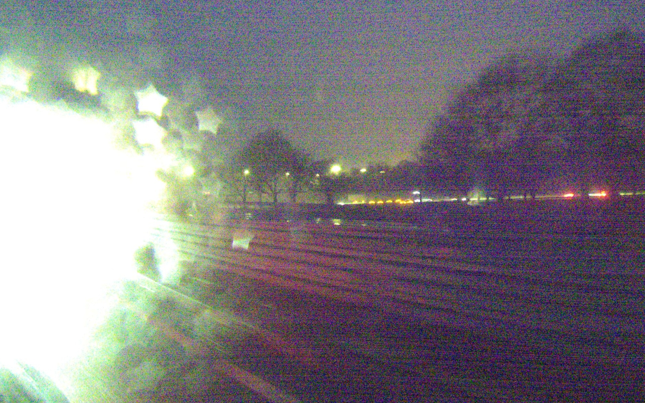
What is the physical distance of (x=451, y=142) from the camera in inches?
971

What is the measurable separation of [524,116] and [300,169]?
39.5m

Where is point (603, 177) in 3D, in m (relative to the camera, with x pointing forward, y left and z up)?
(27.43, -21.32, 1.79)

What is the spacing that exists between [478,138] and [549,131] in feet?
24.4

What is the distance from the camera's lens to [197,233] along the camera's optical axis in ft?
18.3

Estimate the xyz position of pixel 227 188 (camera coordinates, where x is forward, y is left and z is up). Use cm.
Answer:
(6029, 1649, 226)

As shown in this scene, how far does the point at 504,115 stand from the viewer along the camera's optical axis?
2324 centimetres

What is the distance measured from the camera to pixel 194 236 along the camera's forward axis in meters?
5.55

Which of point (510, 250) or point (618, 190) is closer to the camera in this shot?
point (510, 250)

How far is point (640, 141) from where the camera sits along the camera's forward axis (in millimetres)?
18407

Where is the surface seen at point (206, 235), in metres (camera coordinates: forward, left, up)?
(5.38, 1.80, -0.50)

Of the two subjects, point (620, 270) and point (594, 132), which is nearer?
point (620, 270)

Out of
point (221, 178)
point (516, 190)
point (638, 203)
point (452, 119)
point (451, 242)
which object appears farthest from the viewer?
point (221, 178)

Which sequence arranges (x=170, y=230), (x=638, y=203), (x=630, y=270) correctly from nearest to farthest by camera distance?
1. (x=630, y=270)
2. (x=170, y=230)
3. (x=638, y=203)

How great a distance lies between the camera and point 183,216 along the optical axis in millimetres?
6065

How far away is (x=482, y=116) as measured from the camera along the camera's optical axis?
78.2 feet

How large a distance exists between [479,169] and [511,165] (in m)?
5.86

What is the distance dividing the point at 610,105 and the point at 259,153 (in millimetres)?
42789

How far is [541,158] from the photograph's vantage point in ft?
83.4

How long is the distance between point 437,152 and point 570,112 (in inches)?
328

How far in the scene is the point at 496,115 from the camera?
24157 mm

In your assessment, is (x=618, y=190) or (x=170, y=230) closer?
(x=170, y=230)

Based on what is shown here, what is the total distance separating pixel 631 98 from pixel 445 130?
997 centimetres
